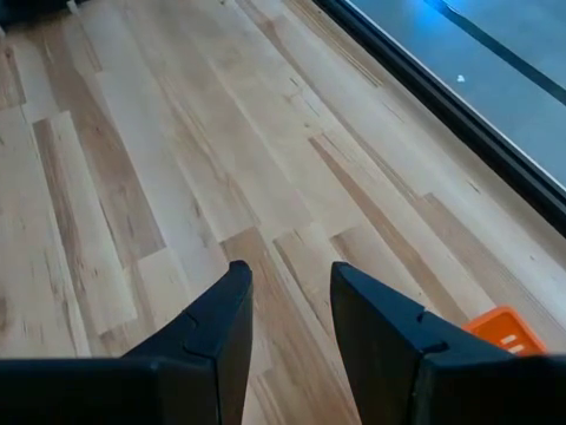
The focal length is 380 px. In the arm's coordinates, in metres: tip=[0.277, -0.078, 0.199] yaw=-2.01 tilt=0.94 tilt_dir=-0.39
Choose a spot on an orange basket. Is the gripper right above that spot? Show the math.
Orange basket: at (498, 326)
Going straight down, the gripper lands at: (295, 391)
Error right in the image: about 0.138 m
Error up in the image: about 0.032 m
Image right, in the arm's axes = (cos(yaw), sin(yaw)) = (cos(-2.01), sin(-2.01)) = (-0.425, -0.905)
Image up, in the arm's axes = (-sin(yaw), cos(yaw)) = (0.905, -0.425)
Move = error right * image right + error up * image up = 0.138 * (-0.425, -0.905) + 0.032 * (0.905, -0.425) = (-0.030, -0.138) m
Goal = tip + move = (0.277, -0.078) + (-0.030, -0.138) = (0.247, -0.216) m
Distance to move = sqrt((-0.030)^2 + (-0.138)^2) = 0.141 m
Lined up (within 0.02 m)? 0.141 >= 0.02, so no
